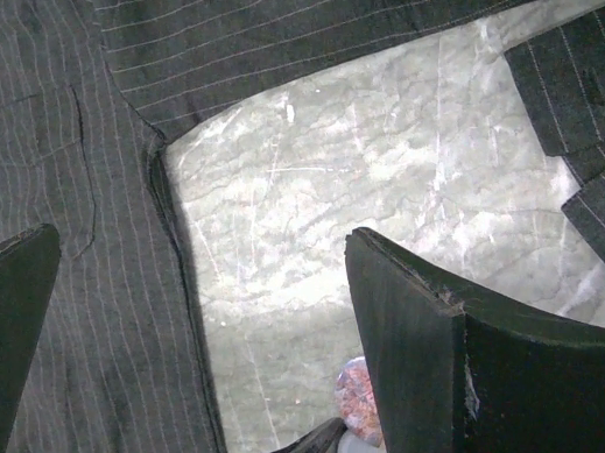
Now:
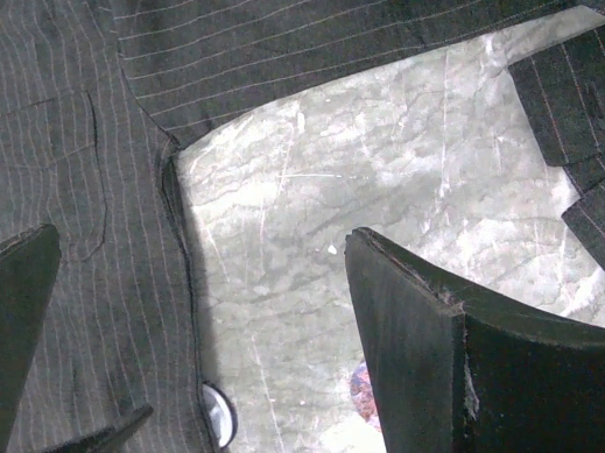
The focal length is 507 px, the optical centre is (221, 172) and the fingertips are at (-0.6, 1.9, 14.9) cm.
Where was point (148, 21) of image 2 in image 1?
[131, 11]
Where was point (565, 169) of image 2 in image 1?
[565, 159]
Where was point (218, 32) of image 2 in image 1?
[203, 21]
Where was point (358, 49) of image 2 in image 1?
[347, 37]
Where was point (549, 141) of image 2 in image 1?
[547, 130]
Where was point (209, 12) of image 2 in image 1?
[193, 1]
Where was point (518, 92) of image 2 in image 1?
[514, 79]
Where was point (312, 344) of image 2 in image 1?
[307, 342]
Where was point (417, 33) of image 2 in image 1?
[409, 18]
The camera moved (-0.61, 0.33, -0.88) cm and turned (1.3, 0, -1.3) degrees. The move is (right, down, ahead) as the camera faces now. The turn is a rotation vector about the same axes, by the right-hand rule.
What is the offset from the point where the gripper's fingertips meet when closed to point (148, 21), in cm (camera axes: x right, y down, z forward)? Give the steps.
In image 1: (131, 11)
Lens distortion: small
With the camera's turn undone = (131, 11) rotated by (-1.3, 0, 1.3) degrees = (135, 22)
Disparity in x = 135 − 148 = -13 px
Pixels from centre = 135 − 221 = -86 px
Depth = (focal length × move right − pixels from centre × move ahead) ÷ disparity = (507 × (-0.61) − (-86) × (-0.88)) ÷ (-13) = (-309.27 − 75.68) ÷ (-13) = -384.95 ÷ (-13) = 29.6 cm
Right of the camera = (x − centre x) × depth ÷ focal length = (148 − 221) × 29.6 ÷ 507 = -4.3 cm
Down from the camera = (y − centre y) × depth ÷ focal length = (21 − 172) × 29.6 ÷ 507 = -8.8 cm
From the fingertips = (right, down, depth) − fingertips = (-4.3, -8.8, 29.6) − (-0.6, 1.9, 14.9) = (-3.7, -10.7, 14.7) cm
Would closing now pinch that exact spot? no
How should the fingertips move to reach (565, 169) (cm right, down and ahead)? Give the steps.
In image 1: (565, 159)
Lens distortion: small
With the camera's turn undone = (565, 159) rotated by (-1.3, 0, 1.3) degrees = (565, 178)
Disparity in y = 178 − 169 = 9 px, too small to triangulate
Estimated depth ≈ 20.4 cm
Right of the camera ≈ 14.0 cm
Down from the camera ≈ -0.1 cm
From the fingertips = (right, down, depth) − fingertips = (14.0, -0.1, 20.4) − (-0.6, 1.9, 14.9) = (14.6, -2.0, 5.5) cm
Would closing now pinch that exact spot? no
